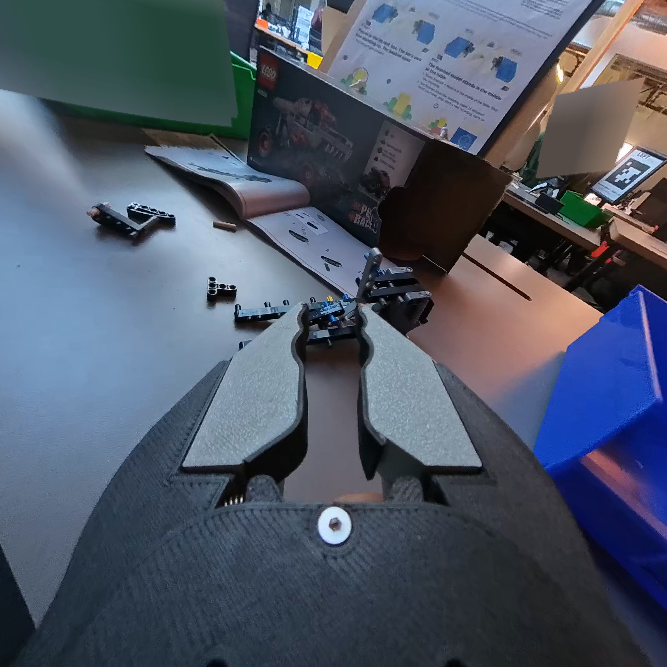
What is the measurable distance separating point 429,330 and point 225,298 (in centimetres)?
21.1

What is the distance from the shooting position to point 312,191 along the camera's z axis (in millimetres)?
402

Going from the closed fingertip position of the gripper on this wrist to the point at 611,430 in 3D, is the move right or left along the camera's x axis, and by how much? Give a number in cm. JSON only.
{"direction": "right", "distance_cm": 15.9}

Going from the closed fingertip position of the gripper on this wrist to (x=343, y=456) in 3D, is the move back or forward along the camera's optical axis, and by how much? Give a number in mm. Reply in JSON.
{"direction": "forward", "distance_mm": 27}

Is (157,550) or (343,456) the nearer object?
(157,550)

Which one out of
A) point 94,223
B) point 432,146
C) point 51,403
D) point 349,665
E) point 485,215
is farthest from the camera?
point 485,215

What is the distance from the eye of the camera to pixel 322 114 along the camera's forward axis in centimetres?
34.7

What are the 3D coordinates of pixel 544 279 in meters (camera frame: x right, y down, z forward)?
(0.429, -0.110, 0.568)

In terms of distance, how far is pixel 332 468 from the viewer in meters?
0.17

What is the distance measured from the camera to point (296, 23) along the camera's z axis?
4.40 metres

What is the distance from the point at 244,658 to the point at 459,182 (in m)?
0.40

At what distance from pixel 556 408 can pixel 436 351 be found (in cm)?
11.7

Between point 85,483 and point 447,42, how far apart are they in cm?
62.6

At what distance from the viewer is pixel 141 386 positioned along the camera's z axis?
0.548 feet

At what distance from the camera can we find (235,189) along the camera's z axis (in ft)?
1.03

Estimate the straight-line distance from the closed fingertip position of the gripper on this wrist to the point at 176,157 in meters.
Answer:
0.37

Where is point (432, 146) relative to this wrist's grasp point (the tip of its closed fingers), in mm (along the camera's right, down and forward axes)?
(107, -188, 149)

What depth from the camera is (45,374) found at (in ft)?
0.51

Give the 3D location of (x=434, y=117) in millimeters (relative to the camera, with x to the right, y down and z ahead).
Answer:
(150, -321, 415)

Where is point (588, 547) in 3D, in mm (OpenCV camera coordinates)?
(177, 148, 194)

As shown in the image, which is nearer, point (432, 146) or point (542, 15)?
point (432, 146)

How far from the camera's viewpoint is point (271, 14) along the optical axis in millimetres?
4556

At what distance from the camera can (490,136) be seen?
0.40 meters

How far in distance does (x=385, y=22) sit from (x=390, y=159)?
0.29 metres

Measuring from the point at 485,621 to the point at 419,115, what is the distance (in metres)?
0.54

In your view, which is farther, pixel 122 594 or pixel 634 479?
pixel 634 479

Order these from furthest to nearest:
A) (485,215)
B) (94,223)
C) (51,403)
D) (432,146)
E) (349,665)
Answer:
(485,215) → (432,146) → (94,223) → (51,403) → (349,665)
